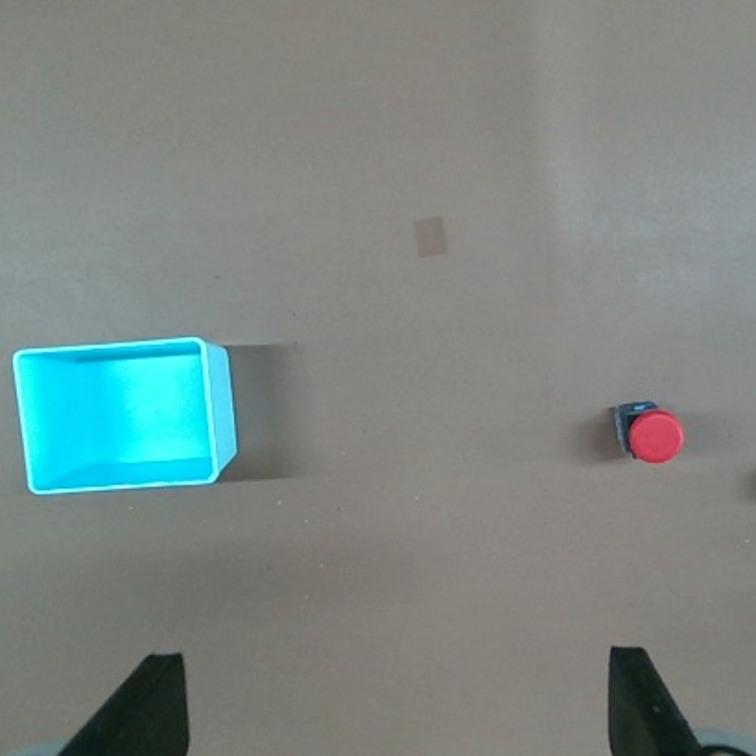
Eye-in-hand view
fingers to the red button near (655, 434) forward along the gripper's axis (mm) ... 347
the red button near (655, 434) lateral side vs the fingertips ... right
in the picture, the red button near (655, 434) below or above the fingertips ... above
